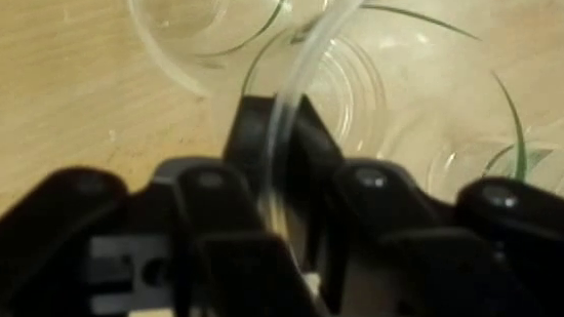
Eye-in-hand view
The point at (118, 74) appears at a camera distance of 38.0cm.
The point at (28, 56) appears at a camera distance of 36.3cm.
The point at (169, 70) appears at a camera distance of 39.0cm.
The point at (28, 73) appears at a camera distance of 36.4cm.
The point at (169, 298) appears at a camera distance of 12.2cm.
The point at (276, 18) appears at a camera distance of 40.6cm.
